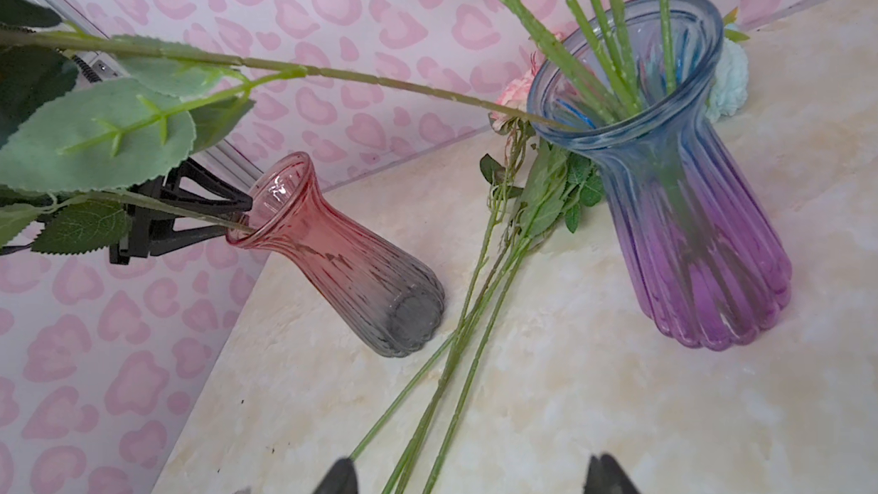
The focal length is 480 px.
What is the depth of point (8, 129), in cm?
15.8
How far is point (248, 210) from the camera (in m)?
0.43
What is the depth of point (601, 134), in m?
0.22
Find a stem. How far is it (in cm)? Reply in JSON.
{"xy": [665, 18], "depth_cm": 25.2}
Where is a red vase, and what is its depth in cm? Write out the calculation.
Pixel: (381, 290)
Edges: (253, 187), (438, 325)
Size in the image = sqrt((438 - 253)^2 + (325 - 187)^2) = 231 px
True size ≈ 22.5 cm
Depth = focal length * true size / size in the image = 480 * 22.5 / 231 = 46.8 cm
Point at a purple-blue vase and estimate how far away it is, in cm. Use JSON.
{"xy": [708, 264], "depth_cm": 29.2}
